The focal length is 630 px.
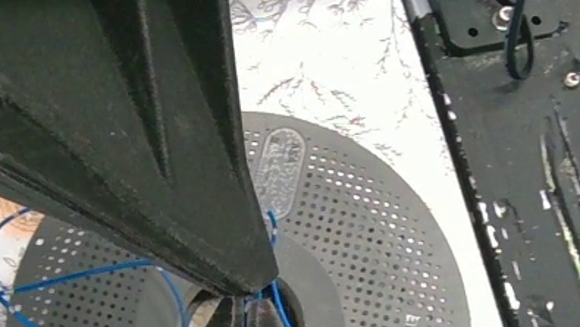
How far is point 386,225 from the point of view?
284 millimetres

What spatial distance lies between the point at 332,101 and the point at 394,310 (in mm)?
147

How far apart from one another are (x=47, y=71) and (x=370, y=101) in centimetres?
28.4

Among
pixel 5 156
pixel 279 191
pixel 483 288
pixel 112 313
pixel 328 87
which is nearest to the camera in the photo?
pixel 5 156

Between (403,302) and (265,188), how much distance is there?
0.259ft

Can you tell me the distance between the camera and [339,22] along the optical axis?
0.396 metres

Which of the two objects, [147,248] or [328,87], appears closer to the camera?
[147,248]

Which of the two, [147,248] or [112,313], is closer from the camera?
[147,248]

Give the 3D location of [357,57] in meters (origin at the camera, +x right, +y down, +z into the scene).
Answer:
(0.040, -0.062, 0.389)

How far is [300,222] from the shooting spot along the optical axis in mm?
281

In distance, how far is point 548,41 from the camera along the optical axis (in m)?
0.396

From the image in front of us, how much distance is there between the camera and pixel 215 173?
0.138m

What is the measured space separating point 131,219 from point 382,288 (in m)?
0.176

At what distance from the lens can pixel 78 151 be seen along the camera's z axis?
0.104 meters

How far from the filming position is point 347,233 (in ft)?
0.922

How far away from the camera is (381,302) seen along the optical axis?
0.272 m

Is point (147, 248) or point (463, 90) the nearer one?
point (147, 248)

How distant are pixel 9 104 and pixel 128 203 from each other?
29mm

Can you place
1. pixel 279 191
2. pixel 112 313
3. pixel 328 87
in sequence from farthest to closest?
pixel 328 87, pixel 279 191, pixel 112 313

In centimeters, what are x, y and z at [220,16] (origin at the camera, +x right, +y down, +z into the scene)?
(-1.5, -3.0, 13.5)

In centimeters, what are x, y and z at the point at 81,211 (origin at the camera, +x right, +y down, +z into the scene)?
(-4.1, 0.9, 12.1)

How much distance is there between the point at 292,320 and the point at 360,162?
0.257 ft

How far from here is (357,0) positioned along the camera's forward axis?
403 millimetres
